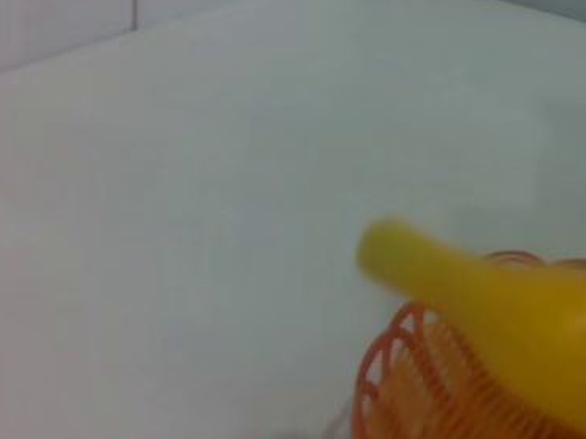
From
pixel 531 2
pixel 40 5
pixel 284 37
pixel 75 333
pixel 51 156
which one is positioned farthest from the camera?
pixel 531 2

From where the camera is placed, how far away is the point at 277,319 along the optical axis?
391 millimetres

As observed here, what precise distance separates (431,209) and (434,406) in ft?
0.617

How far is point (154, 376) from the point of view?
0.351m

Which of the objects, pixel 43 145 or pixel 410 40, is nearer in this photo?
pixel 43 145

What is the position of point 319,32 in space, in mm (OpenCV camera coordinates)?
(20, -142, 734)

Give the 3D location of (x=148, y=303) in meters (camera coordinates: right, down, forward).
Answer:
(-0.058, 0.034, 0.391)

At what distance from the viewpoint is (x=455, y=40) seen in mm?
759

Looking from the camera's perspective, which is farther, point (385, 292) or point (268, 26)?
point (268, 26)

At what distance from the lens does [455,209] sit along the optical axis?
0.495 m

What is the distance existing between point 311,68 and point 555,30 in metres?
0.271

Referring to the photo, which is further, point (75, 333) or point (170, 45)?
point (170, 45)

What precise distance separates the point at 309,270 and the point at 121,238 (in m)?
0.084

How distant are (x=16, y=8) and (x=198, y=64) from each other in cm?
11.8

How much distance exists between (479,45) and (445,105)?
15.0cm

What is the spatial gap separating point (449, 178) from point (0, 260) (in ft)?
0.795

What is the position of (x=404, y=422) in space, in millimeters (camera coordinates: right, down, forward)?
(35, 64, 303)

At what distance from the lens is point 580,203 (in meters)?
0.521

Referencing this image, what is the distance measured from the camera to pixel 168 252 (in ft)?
1.403

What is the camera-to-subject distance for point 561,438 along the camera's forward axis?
32.7 centimetres

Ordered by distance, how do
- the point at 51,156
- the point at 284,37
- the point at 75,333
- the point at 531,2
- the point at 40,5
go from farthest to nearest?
the point at 531,2, the point at 284,37, the point at 40,5, the point at 51,156, the point at 75,333

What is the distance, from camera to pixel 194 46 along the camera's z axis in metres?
0.670

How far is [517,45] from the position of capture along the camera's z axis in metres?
0.771
